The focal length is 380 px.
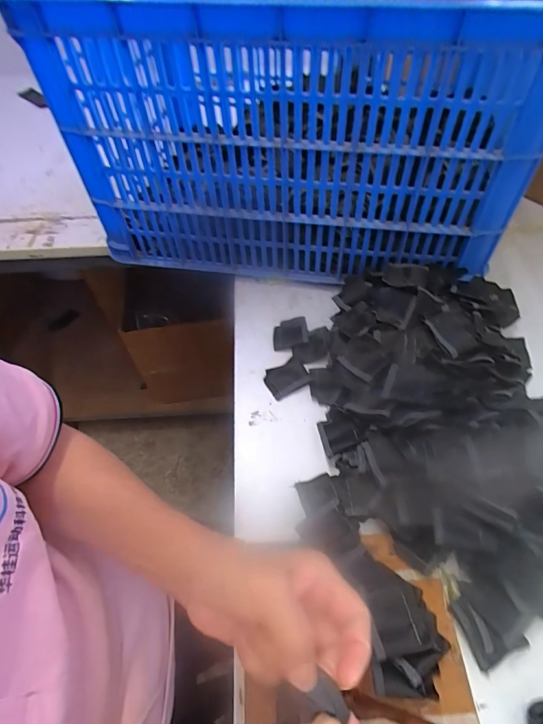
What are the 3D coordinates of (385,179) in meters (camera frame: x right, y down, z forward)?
(0.135, -0.214, 0.452)

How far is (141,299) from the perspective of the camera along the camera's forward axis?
4.127 ft

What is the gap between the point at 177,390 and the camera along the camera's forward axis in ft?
3.77

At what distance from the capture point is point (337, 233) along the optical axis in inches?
20.43

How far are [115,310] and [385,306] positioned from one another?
105.8 centimetres

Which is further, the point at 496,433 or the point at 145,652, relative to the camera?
the point at 496,433

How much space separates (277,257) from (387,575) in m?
0.44

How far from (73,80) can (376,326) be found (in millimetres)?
439

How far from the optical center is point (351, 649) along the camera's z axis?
0.20 meters

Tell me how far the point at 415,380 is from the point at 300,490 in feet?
0.56

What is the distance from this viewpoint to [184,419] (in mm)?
1316

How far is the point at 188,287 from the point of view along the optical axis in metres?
1.18

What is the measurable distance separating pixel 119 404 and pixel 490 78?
1.16 m

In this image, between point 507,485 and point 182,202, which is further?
point 182,202

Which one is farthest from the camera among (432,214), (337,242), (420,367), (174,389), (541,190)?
(174,389)

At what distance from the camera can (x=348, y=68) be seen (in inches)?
15.04

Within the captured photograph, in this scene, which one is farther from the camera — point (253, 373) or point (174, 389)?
point (174, 389)

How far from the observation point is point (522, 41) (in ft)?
1.10

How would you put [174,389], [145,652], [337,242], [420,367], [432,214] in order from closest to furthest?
[145,652], [420,367], [432,214], [337,242], [174,389]

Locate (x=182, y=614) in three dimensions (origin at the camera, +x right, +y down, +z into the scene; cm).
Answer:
(-10.4, 29.6, 43.5)

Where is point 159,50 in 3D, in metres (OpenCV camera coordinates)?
(-0.111, -0.309, 0.399)

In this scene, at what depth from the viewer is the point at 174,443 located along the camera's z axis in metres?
1.29

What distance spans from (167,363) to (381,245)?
724 millimetres
